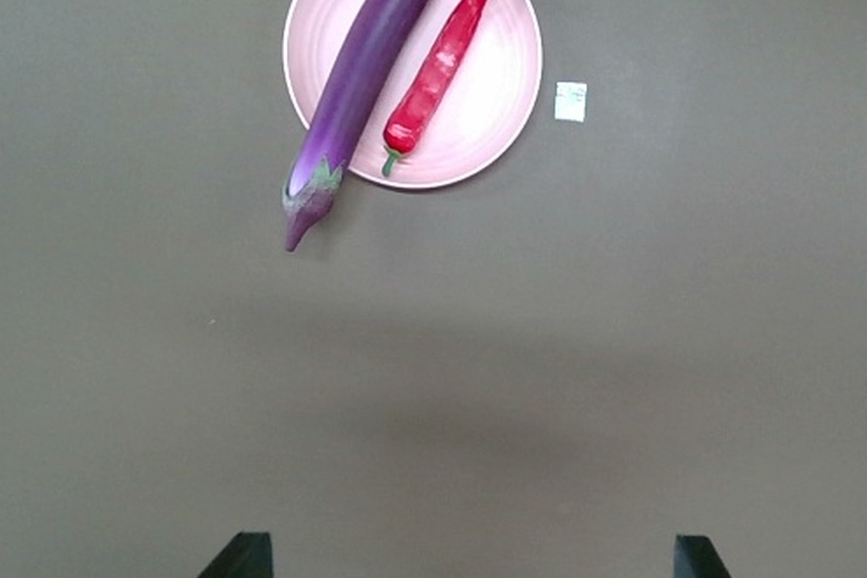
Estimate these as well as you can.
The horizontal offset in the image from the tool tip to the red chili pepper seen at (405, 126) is 7.7 centimetres left.
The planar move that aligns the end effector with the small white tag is 5.1 centimetres right and 18.9 centimetres up.
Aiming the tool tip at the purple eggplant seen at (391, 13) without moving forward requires 8.4 centimetres left and 23.9 centimetres up.
